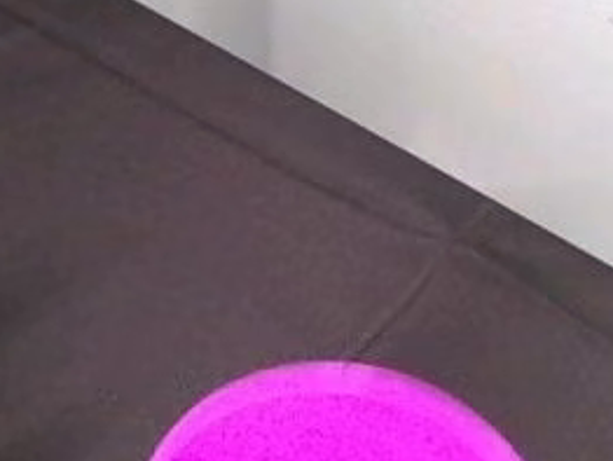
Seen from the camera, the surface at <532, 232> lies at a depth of 17 inches.
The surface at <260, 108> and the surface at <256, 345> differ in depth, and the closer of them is the surface at <256, 345>.
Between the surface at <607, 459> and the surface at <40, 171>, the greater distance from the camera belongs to the surface at <40, 171>.
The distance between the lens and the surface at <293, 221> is 16 inches.
